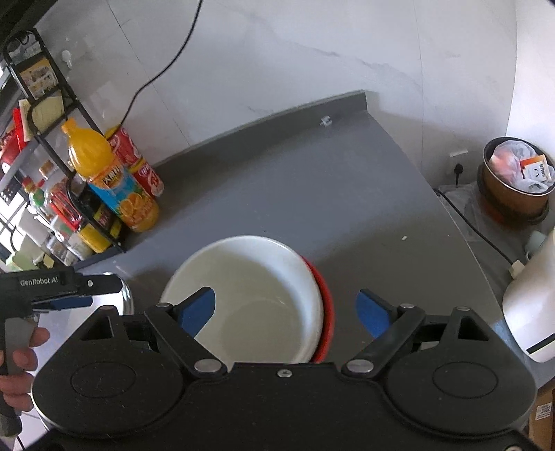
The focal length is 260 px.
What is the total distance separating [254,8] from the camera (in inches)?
13.84

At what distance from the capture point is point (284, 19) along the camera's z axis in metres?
0.377

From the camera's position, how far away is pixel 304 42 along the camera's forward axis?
0.418m

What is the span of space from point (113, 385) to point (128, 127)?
24.27 inches

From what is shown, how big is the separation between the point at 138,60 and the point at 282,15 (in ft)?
0.989

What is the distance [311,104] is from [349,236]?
33.2cm

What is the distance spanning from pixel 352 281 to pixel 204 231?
10.54 inches

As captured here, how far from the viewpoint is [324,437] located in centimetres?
3.5

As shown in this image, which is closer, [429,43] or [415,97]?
[429,43]

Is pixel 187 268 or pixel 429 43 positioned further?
pixel 429 43

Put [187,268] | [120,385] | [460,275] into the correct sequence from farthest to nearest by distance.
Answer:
[460,275] > [187,268] > [120,385]

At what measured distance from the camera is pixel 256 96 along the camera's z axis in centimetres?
49.9

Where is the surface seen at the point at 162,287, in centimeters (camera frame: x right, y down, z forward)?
(-20.3, 10.0, 38.9)

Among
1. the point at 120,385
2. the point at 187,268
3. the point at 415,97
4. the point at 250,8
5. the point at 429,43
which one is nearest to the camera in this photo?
the point at 120,385

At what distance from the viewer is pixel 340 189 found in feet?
1.324

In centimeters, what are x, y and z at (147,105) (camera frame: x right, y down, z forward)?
(-30.2, -26.8, 46.5)

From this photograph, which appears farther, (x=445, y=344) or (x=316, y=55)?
(x=316, y=55)

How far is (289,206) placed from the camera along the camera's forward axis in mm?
414

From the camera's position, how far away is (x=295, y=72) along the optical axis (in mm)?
467

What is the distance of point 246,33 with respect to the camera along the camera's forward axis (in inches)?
15.38

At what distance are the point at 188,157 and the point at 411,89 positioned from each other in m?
0.565

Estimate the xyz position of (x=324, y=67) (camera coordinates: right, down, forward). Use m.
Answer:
(0.083, -0.336, 0.462)

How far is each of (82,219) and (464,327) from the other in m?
0.597
